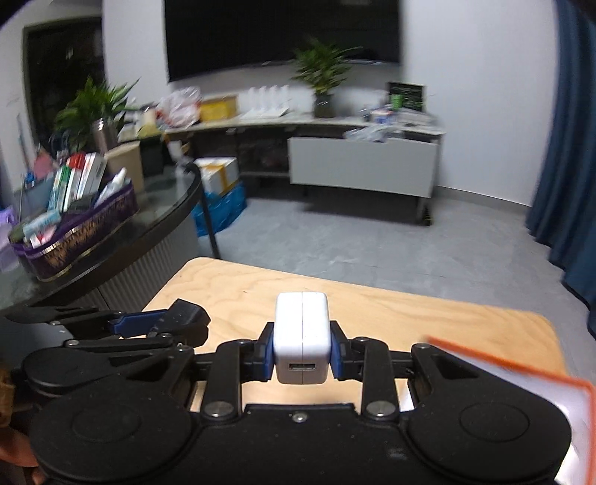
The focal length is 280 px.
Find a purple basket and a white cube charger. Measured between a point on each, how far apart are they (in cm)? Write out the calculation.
Purple basket: at (79, 234), depth ≈ 34.4 cm
White cube charger: at (301, 329), depth ≈ 11.8 cm
Offset in the image plane ≈ 36.7 cm
Depth offset = 34.4 − 11.8 = 22.6 cm
Straight-line distance = √(offset in the image plane² + depth offset²) = √(36.7² + 22.6²) = 43.1 cm
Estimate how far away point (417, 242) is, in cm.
114.9
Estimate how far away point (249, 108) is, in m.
1.476
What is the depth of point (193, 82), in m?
1.450
